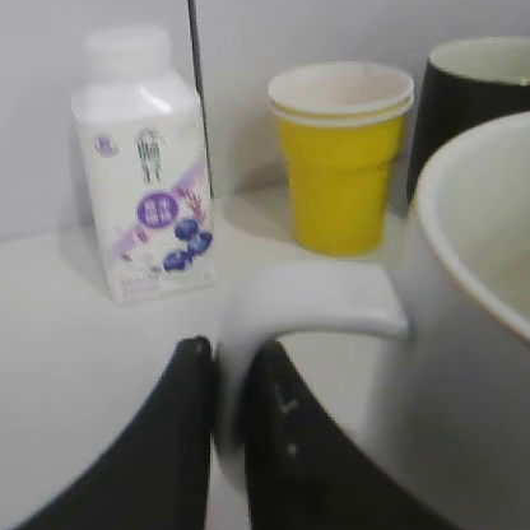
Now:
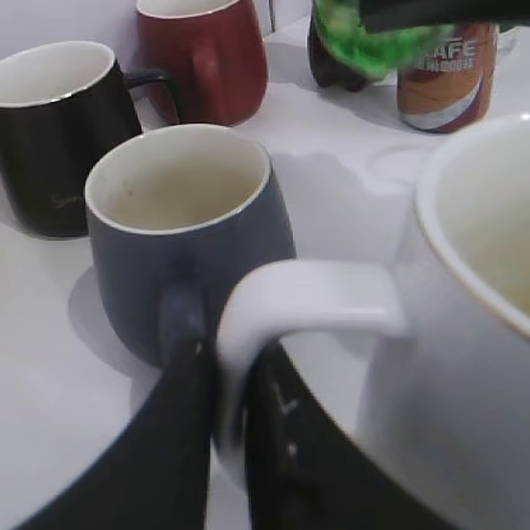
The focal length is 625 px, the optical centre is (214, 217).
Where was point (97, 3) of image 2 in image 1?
[529, 22]
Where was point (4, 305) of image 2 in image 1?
hidden
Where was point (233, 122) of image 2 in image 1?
out of view
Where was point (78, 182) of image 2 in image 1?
hidden
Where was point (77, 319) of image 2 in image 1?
hidden
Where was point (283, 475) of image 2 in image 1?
on the gripper
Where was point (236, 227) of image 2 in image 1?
out of view
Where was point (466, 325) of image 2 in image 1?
moved
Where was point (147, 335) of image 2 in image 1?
out of view
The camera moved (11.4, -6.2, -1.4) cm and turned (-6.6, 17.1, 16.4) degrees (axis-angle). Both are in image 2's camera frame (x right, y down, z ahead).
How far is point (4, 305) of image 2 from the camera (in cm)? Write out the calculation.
In image 1: hidden, so can't triangulate
Depth ≈ 33.3 cm
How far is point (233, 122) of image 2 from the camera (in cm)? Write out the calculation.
In image 1: out of view, so can't triangulate
Depth ≈ 44.1 cm
